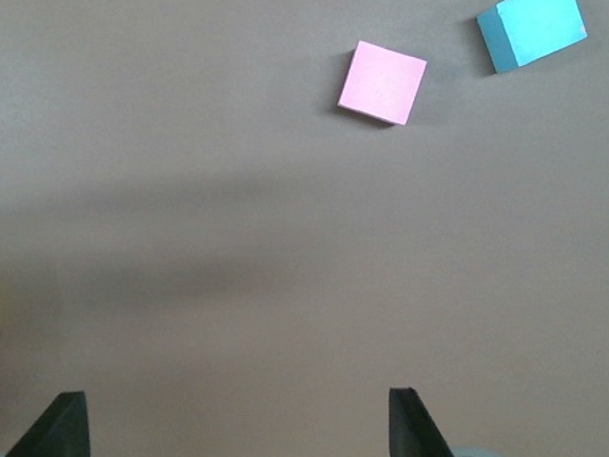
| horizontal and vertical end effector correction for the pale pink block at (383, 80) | Right 0.111 metres, then up 0.141 metres. |
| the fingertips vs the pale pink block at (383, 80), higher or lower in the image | Lower. |
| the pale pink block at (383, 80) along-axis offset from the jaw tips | 0.306 metres. |
